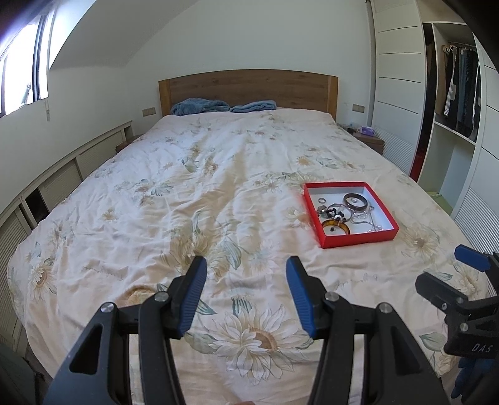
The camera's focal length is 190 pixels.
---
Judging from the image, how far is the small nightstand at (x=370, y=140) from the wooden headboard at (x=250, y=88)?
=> roughly 131 cm
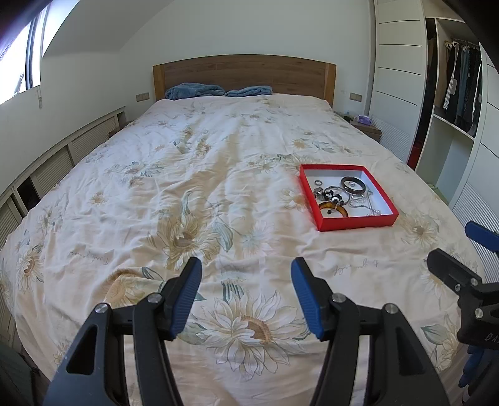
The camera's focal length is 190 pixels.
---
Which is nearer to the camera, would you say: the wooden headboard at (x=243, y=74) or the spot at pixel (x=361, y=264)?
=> the spot at pixel (x=361, y=264)
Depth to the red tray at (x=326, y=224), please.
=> roughly 35 cm
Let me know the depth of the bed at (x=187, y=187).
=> roughly 43 cm
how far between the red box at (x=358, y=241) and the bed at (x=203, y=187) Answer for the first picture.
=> roughly 43 cm
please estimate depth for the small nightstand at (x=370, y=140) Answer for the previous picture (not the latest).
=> roughly 156 cm
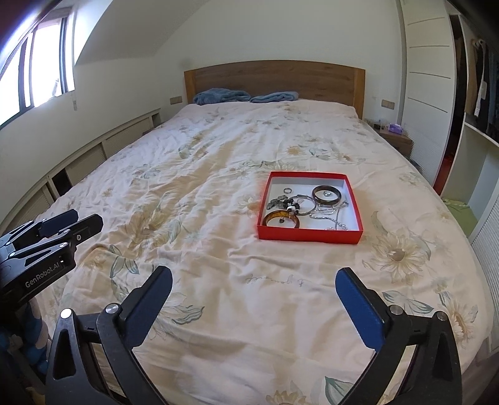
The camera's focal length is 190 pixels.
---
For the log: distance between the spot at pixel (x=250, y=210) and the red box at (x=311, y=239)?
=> roughly 15 cm
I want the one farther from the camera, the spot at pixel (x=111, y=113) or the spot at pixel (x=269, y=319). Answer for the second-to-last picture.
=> the spot at pixel (x=111, y=113)
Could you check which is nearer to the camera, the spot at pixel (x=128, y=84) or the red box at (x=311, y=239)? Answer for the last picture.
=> the red box at (x=311, y=239)
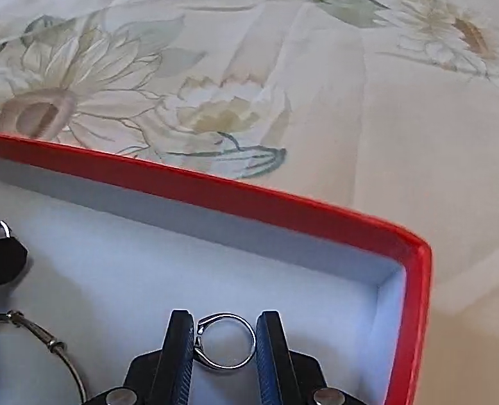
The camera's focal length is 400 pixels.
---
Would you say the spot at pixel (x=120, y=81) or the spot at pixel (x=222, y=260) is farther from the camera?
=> the spot at pixel (x=120, y=81)
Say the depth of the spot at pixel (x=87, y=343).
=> roughly 12 cm
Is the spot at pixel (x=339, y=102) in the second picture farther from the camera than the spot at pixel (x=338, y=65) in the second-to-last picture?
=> yes
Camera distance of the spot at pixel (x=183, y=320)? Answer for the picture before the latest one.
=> roughly 23 cm
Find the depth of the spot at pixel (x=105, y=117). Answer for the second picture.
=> roughly 136 cm
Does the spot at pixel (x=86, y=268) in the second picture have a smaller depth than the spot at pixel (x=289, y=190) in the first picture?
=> yes
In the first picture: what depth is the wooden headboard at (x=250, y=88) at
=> roughly 161 cm
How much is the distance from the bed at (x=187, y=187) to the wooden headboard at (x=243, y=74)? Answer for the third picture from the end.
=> roughly 165 cm
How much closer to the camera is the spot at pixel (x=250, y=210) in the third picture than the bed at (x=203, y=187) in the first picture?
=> 10 cm
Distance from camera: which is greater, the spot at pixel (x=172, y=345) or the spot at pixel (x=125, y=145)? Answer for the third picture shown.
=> the spot at pixel (x=125, y=145)
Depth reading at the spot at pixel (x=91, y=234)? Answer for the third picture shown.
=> roughly 13 cm
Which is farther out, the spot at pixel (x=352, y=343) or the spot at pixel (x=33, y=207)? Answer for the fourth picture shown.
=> the spot at pixel (x=33, y=207)
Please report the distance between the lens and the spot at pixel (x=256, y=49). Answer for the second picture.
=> roughly 136 cm
